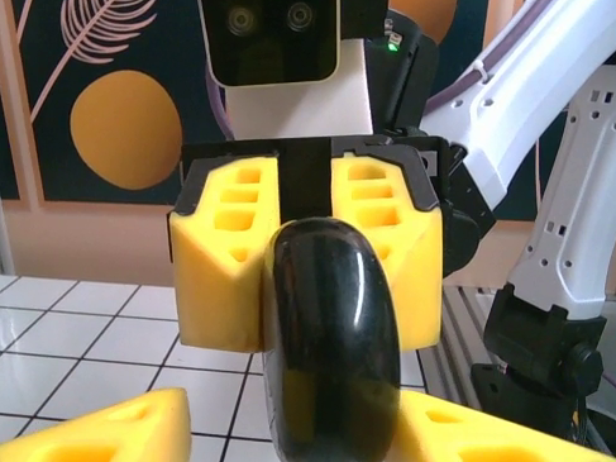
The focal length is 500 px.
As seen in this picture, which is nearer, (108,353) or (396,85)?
(396,85)

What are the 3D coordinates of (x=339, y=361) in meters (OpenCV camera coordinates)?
(0.005, 0.019, 0.074)

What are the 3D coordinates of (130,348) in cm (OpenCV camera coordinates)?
(-21.8, 14.5, 60.2)

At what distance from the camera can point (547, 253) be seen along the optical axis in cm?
41.9

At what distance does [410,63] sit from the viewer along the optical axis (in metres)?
0.256

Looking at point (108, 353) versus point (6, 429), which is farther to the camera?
point (108, 353)

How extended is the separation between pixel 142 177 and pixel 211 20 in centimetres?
66.2

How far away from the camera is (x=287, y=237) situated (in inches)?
3.60

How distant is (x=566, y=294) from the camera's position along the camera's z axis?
40.9cm

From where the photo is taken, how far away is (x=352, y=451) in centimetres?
7.6

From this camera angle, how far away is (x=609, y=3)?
1.017 feet

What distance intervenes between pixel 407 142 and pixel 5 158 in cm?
79.3

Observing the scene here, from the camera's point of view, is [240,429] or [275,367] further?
[240,429]

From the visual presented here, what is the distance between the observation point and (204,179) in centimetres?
13.9

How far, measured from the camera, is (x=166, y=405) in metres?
0.081

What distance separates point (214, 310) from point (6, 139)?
0.813m

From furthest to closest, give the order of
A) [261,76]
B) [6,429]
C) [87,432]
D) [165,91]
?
[165,91] > [6,429] > [261,76] > [87,432]

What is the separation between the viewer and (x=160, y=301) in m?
0.708

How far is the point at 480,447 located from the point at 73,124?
80.4 cm

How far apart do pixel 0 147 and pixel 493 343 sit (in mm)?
763

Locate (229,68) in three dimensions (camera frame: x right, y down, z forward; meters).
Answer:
(-0.025, -0.052, 0.159)

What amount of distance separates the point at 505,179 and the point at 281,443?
0.867 feet

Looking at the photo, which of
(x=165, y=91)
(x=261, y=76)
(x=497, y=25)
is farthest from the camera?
(x=165, y=91)
